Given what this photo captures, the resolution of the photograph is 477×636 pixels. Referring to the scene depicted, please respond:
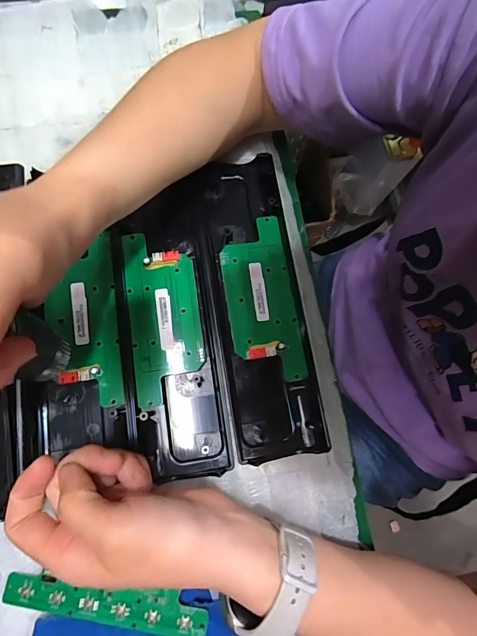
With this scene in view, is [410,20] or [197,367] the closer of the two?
[410,20]

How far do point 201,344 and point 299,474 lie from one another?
125mm

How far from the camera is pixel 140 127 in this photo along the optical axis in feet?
0.694

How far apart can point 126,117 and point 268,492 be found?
269 mm

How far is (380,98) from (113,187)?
175 mm

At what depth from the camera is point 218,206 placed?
1.062 feet

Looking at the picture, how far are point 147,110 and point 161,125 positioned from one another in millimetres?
13

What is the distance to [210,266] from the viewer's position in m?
0.312

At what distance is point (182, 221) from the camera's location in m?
0.316

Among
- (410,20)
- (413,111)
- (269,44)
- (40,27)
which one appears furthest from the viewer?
(40,27)

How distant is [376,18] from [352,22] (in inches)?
0.56

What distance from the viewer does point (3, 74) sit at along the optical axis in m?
0.328

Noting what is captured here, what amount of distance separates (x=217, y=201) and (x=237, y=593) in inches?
11.04

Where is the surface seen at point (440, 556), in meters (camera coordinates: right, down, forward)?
(0.548, 0.647, 1.001)

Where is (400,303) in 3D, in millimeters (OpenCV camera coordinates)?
(132, -12, 300)

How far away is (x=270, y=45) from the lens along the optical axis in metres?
0.260

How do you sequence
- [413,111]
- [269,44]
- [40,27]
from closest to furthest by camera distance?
[413,111] < [269,44] < [40,27]

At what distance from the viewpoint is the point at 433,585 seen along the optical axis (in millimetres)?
248

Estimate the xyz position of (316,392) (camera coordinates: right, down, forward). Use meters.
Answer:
(0.061, 0.058, 0.287)

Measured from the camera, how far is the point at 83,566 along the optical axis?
7.05 inches

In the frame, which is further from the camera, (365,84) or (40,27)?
(40,27)

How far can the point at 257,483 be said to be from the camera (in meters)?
0.277
